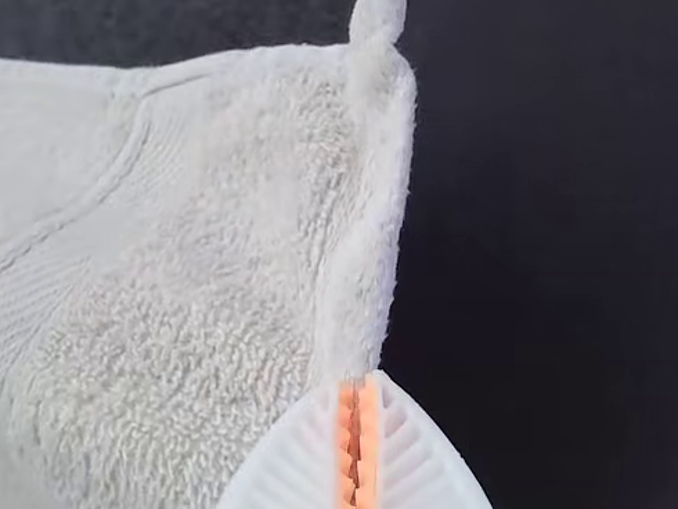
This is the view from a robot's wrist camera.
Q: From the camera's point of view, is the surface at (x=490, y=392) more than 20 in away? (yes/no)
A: No.
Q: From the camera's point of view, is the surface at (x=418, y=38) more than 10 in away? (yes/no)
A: No.
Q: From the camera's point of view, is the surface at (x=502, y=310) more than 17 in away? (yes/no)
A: No.
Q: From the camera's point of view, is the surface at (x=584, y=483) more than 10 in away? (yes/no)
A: No.
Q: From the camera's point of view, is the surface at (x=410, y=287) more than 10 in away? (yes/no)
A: No.
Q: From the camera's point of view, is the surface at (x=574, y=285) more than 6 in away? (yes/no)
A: Yes.
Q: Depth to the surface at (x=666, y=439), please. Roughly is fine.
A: Roughly 6 in.
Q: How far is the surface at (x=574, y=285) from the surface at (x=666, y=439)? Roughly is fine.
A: Roughly 2 in in a straight line.
